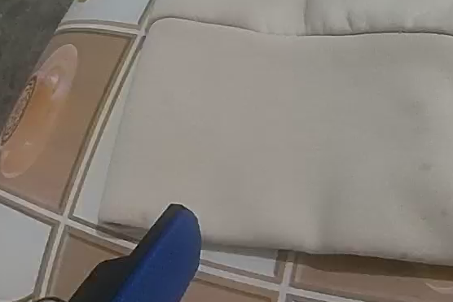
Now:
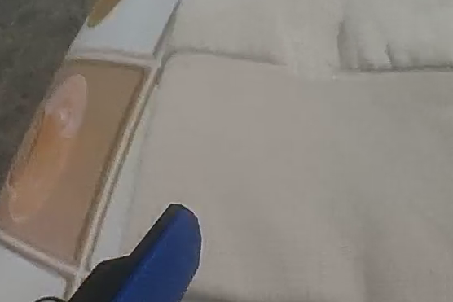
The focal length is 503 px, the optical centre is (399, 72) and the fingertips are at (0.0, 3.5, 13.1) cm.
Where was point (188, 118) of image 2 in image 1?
[167, 78]
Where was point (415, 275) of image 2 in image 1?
[367, 216]
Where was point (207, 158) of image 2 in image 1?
[183, 113]
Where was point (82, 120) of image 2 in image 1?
[71, 84]
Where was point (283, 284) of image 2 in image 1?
[248, 225]
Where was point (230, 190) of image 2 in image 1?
[202, 142]
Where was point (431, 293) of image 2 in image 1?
[381, 232]
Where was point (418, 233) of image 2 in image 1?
[370, 177]
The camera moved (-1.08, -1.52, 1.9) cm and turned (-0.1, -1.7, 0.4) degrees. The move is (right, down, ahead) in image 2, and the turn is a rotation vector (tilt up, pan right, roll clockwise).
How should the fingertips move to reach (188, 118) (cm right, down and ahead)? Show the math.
Match in image 1: (167, 78)
Lens distortion: too large to triangulate
Depth by eye ~ 18.0 cm
Right of the camera ~ -8.1 cm
Down from the camera ~ 1.8 cm
Offset = (right, down, depth) - fingertips = (-8.1, 1.8, 18.0) - (0.0, 3.5, 13.1) = (-8.1, -1.7, 4.9) cm
Between the fingers? no
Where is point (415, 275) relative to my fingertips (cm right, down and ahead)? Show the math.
Match in image 1: (367, 216)
Lens distortion: too large to triangulate
Depth by eye ~ 14.6 cm
Right of the camera ~ 0.5 cm
Down from the camera ~ 6.3 cm
Offset = (right, down, depth) - fingertips = (0.5, 6.3, 14.6) - (0.0, 3.5, 13.1) = (0.5, 2.8, 1.5) cm
Between the fingers? no
